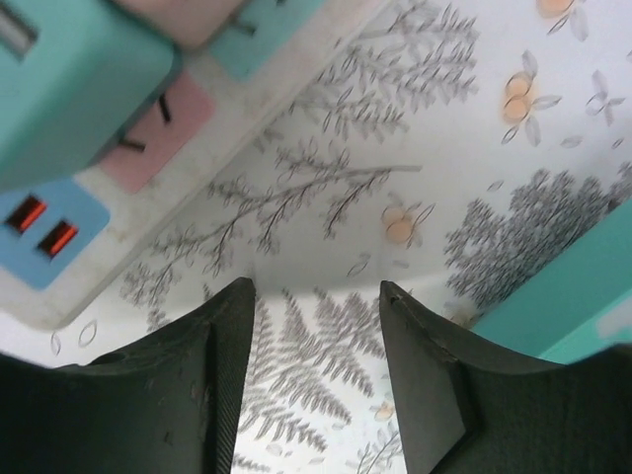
Q1. remaining end effector advance to the white power strip at (x=247, y=106)?
A1. Approximately 11 mm.

Q2. teleop check: sideways distance from claw to the pink plug at (x=188, y=20)?
A2. 24 mm to the left.

Q3. What's the depth of the pink plug at (x=188, y=20) in this frame?
A3. Approximately 70 mm.

Q4. Compute the lateral displacement of the white power strip at (x=247, y=106) from the center of the fingertips.
A4. 19 mm to the left.

